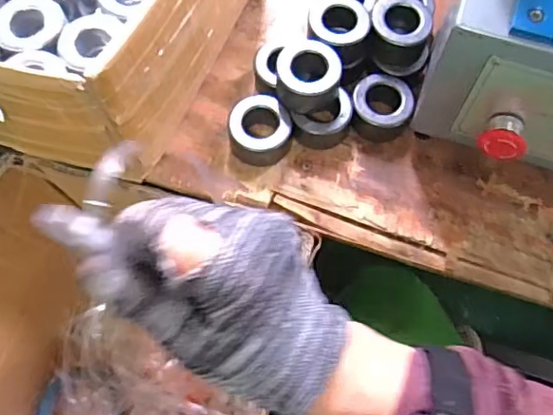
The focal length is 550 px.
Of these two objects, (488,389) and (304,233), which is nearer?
(488,389)

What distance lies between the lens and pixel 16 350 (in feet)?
2.151

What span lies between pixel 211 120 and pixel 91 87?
0.624 feet

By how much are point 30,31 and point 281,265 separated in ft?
1.293

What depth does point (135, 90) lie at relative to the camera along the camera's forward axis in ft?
1.390

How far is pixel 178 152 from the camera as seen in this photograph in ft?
1.804

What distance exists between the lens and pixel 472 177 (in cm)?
54.1

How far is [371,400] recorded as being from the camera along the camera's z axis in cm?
25.7

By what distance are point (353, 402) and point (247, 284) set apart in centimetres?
7.7

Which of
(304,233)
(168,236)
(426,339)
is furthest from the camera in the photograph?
(426,339)

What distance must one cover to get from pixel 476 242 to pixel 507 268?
0.036 m

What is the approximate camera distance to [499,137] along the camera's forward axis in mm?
447

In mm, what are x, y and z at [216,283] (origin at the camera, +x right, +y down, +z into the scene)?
(-24, 30, 230)

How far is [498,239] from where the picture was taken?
20.25 inches

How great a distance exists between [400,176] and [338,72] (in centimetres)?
12.3

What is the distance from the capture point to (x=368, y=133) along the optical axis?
551 millimetres

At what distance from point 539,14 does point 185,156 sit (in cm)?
33.9

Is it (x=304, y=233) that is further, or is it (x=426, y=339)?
(x=426, y=339)

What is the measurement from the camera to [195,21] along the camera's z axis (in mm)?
468

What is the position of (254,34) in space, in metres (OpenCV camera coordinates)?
(-0.023, -0.194, 0.600)

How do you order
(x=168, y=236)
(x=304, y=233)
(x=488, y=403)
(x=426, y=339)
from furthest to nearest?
1. (x=426, y=339)
2. (x=304, y=233)
3. (x=488, y=403)
4. (x=168, y=236)

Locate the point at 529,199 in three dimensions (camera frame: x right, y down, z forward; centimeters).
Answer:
(25.1, -0.9, 53.3)

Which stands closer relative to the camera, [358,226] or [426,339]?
[358,226]
